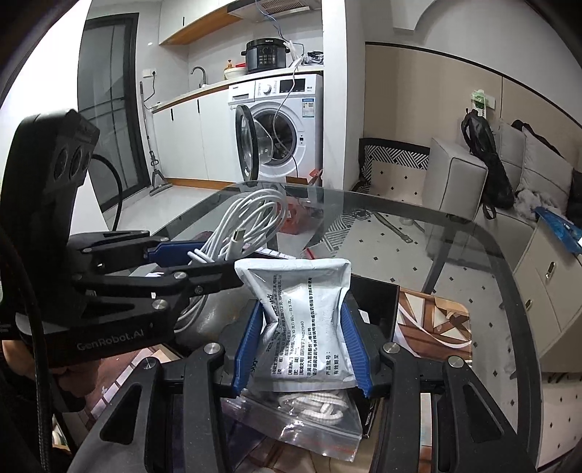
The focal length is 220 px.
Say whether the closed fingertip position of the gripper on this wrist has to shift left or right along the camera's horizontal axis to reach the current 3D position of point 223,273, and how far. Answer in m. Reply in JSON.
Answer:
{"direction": "left", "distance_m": 0.049}

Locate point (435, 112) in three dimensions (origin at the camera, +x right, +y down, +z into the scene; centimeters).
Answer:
(94.5, -98.0, 113.3)

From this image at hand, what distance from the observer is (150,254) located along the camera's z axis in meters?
0.132

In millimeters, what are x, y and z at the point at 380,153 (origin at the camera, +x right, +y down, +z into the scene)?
(589, -739, 1493)

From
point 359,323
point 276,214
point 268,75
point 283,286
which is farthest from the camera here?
point 268,75

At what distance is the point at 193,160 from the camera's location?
1.698 meters

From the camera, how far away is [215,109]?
1305mm

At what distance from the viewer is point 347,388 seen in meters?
0.108

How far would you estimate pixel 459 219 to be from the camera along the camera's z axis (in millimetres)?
418

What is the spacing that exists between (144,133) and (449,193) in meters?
2.538

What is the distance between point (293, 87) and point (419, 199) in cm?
124.1

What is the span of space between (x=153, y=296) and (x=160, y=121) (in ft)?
7.764

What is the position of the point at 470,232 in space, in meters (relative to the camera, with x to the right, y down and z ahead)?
(0.381, -0.043, 0.396)

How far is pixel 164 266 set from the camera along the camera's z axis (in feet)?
0.461

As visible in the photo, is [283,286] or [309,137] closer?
[283,286]

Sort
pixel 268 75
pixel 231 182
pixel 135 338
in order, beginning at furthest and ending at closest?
1. pixel 231 182
2. pixel 268 75
3. pixel 135 338

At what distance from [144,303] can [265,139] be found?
1.240m

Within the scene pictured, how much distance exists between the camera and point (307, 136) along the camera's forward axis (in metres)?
1.121

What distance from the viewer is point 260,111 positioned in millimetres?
1110

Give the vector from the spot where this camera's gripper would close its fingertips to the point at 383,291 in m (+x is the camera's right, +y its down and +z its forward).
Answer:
(0.065, -0.004, 0.043)

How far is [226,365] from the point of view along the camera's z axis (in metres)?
0.072

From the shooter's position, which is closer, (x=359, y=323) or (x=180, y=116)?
(x=359, y=323)

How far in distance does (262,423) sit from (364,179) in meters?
1.762

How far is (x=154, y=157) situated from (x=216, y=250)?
2412 mm

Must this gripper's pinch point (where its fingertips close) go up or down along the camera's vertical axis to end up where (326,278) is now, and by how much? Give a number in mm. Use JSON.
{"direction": "up", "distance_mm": 20}

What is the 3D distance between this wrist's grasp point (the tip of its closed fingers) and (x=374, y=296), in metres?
0.077

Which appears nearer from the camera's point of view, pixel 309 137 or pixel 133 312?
pixel 133 312
